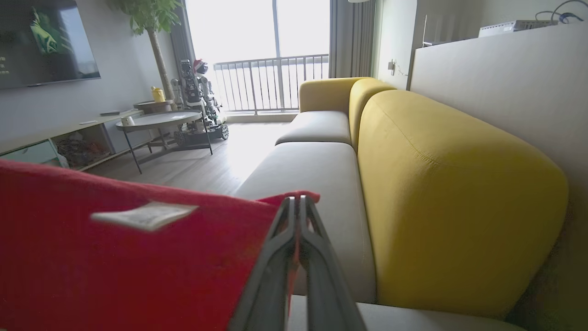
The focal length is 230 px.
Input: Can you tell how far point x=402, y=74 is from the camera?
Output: Somewhere near 1.617 m.
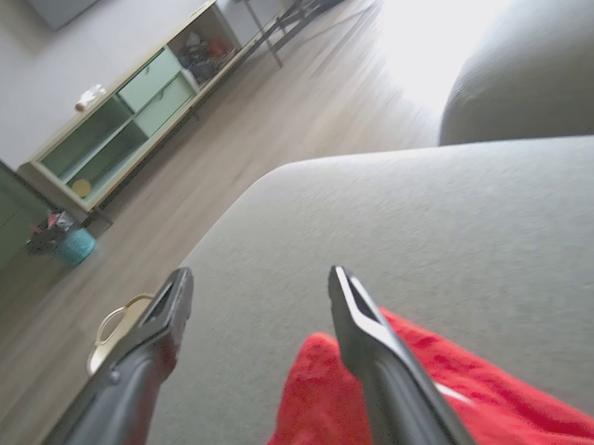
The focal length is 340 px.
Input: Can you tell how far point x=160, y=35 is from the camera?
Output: Somewhere near 2.333 m.
